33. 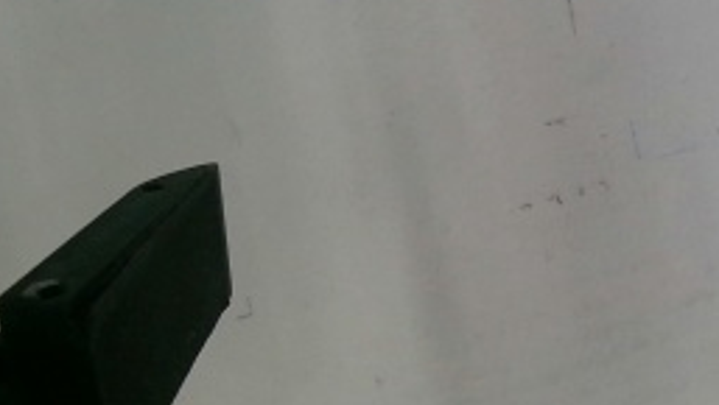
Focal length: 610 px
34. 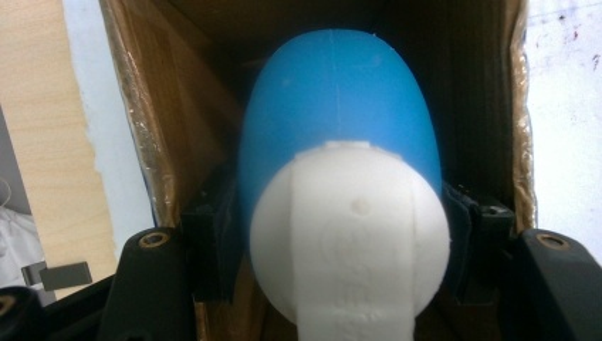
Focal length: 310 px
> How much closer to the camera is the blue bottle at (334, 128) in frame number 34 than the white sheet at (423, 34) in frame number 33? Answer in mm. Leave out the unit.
136
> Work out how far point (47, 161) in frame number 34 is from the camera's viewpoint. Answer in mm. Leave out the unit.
267
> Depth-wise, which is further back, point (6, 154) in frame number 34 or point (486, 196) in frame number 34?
point (6, 154) in frame number 34
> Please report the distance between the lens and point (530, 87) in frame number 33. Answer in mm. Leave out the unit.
207
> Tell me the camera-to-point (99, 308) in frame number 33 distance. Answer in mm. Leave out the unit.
68
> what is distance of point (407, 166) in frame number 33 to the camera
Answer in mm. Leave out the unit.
213
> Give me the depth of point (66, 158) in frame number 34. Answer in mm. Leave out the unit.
265
